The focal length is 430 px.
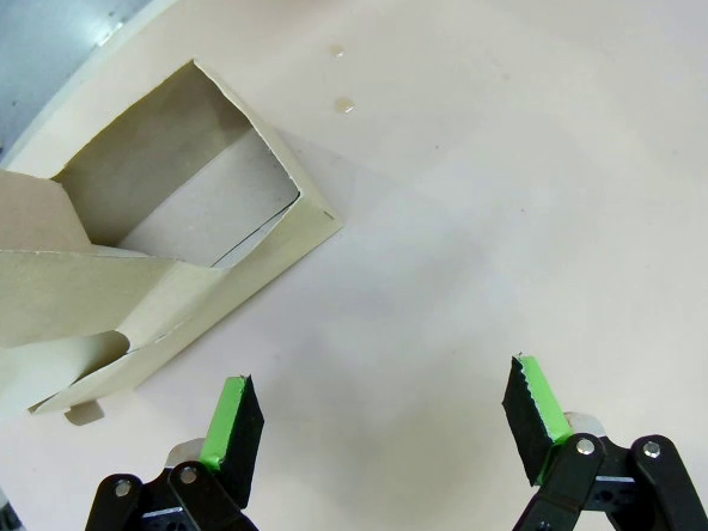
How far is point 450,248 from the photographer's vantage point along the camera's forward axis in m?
0.236

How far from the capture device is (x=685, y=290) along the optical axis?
21.2cm

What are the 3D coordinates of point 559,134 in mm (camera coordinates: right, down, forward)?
(122, -78, 231)

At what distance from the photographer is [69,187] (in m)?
0.184

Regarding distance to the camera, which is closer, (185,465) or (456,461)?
(185,465)

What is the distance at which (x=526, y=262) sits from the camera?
0.229 m

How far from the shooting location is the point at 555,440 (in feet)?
0.308

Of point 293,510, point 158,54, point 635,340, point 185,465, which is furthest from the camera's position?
point 158,54

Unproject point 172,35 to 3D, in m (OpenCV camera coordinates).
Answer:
(-0.137, -0.174, 0.276)

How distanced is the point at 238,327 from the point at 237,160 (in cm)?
10.2

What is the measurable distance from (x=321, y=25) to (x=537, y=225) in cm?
18.8

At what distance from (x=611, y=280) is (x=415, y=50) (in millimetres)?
183

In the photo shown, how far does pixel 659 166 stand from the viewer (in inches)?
8.62

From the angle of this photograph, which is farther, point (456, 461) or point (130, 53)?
point (130, 53)

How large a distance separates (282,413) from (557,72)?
0.883 ft

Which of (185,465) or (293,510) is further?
(293,510)

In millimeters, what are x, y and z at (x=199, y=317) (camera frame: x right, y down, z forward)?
(-80, 27, 212)

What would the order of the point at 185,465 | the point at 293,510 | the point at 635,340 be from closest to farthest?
the point at 185,465 < the point at 635,340 < the point at 293,510

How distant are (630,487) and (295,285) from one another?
0.201 metres

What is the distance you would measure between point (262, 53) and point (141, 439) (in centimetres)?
27.5

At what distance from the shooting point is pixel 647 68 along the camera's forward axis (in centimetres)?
22.3

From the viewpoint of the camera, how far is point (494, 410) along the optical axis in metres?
0.226

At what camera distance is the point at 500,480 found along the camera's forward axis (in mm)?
222
